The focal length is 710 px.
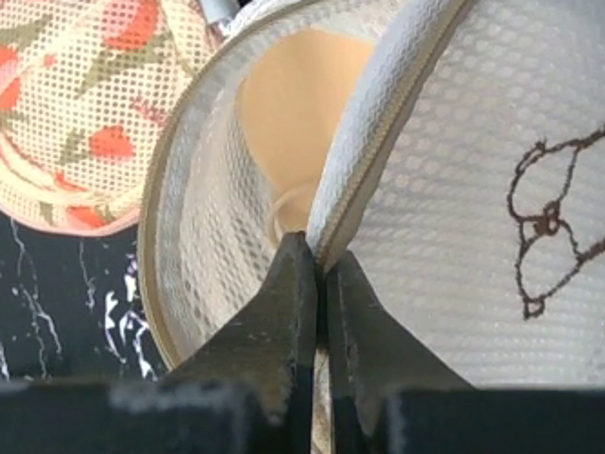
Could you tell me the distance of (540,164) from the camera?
155 mm

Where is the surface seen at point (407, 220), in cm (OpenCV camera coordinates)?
(2.1, -0.1, 14.1)

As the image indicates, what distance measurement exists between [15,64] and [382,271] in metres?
0.24

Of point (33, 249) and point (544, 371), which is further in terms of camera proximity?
point (33, 249)

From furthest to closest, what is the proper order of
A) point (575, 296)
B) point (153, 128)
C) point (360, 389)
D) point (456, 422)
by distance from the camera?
point (153, 128), point (575, 296), point (360, 389), point (456, 422)

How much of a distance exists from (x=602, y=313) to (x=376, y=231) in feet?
0.25

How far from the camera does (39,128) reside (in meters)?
0.32

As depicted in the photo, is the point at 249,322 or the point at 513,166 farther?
the point at 513,166

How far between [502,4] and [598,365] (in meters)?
0.10

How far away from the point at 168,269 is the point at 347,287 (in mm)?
83

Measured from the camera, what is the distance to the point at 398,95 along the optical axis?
0.417ft

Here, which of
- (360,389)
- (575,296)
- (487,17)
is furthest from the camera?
(575,296)

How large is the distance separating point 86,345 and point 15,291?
61 mm

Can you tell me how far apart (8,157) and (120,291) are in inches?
3.71

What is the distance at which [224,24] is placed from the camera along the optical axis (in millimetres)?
301

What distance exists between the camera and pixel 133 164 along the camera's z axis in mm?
323

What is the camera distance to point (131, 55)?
0.991 feet

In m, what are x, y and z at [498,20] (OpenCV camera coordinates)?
(0.040, -0.042, 0.139)

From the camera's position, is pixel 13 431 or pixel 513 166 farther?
pixel 513 166

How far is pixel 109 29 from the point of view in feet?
0.98

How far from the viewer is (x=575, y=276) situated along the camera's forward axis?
170 millimetres

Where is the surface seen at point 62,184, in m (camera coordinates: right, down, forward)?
(-0.112, -0.020, 0.338)

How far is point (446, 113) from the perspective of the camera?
5.43 inches
